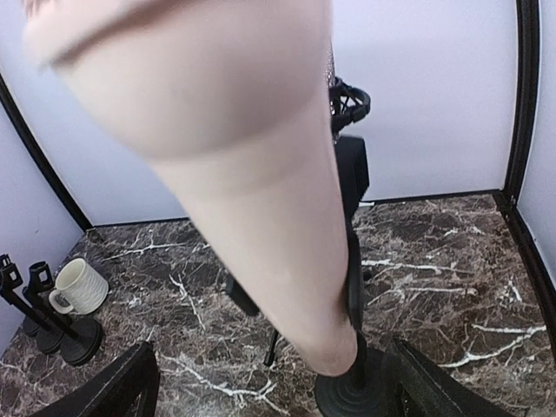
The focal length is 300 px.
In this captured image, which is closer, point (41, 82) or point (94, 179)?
point (41, 82)

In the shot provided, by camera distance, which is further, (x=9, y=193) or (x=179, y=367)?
(x=9, y=193)

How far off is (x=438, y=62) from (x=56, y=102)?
2.790 feet

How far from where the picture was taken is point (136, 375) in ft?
0.25

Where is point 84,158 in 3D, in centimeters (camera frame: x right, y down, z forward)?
(-50.7, -13.8, 70.0)

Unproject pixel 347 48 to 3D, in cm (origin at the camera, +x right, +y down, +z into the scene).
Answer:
(12.2, -25.6, 41.6)

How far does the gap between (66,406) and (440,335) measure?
40.3 cm

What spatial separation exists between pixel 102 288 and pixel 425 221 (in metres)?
0.66

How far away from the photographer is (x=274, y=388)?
1.113 feet

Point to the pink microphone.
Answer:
[252,174]

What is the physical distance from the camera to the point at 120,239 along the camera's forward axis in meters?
0.73

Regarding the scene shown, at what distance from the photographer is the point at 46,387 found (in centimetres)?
39.9

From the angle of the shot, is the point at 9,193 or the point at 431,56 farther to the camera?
the point at 9,193

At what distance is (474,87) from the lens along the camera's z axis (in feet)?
1.30

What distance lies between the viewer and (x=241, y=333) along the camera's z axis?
1.384 feet

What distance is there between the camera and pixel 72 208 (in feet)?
2.72

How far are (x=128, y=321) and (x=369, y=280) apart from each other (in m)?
0.44

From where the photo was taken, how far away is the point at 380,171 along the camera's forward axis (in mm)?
544
